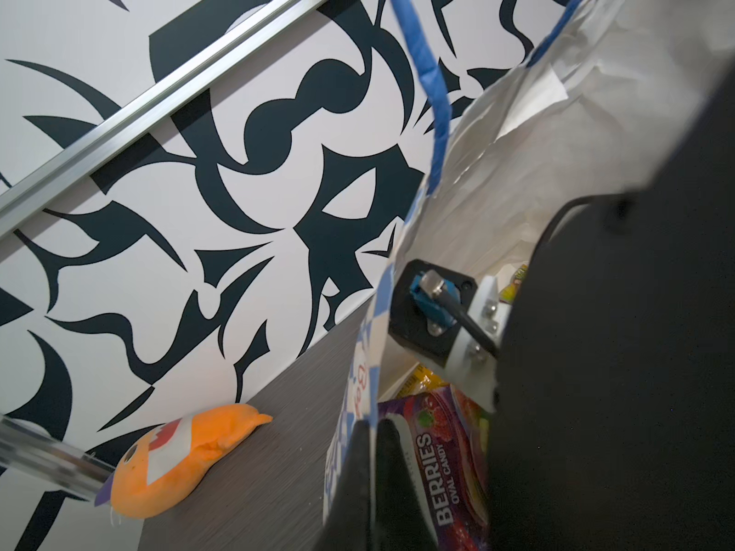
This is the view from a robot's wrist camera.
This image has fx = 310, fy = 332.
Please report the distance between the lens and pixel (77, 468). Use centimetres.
49.6cm
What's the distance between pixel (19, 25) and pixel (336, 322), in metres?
0.539m
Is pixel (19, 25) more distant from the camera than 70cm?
no
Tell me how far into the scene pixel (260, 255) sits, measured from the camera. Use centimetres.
51.4cm
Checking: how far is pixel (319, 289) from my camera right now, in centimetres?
57.4cm
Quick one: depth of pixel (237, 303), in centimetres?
52.5cm
